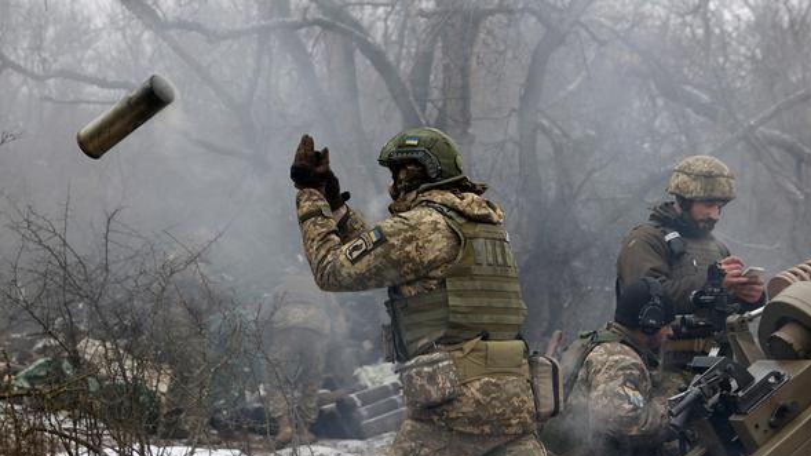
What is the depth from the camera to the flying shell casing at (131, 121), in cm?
740.6
